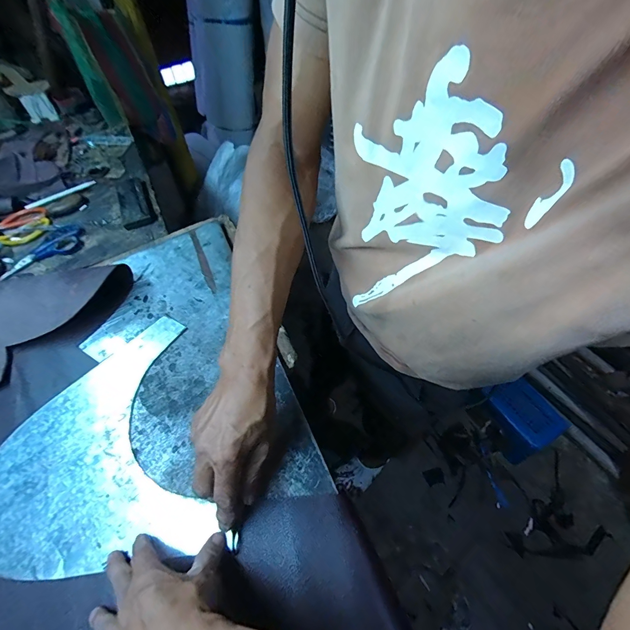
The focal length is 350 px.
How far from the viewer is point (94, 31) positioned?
0.871 metres

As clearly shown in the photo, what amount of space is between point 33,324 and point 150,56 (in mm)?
991

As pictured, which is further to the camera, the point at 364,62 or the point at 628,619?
the point at 364,62

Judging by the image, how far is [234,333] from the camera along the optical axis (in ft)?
1.147

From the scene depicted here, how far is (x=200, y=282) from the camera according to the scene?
532mm

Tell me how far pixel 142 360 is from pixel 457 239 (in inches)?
16.54

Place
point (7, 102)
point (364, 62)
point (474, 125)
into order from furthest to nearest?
point (7, 102), point (364, 62), point (474, 125)

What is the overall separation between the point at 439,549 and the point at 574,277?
119.1 cm

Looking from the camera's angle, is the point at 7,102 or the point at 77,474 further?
the point at 7,102

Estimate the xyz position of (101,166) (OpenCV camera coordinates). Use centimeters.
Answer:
(-50.0, -34.7, 82.0)

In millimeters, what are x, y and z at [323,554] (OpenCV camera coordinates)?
(8, 232, 339)

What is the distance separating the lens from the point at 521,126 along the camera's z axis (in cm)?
16.2

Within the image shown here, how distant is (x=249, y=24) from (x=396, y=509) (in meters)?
2.161

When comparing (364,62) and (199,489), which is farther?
(199,489)

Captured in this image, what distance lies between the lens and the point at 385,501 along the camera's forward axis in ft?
3.675

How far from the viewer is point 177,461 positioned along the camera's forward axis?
0.401m

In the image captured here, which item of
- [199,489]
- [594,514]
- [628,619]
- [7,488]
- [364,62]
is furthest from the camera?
[594,514]

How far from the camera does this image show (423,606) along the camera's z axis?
974mm

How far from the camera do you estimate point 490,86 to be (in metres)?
0.161

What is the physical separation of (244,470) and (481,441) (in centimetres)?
115.3

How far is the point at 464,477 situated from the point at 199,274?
1.119 meters

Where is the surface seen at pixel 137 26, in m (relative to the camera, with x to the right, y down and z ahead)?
(-0.513, -0.833, 1.013)

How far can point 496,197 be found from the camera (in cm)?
19.7
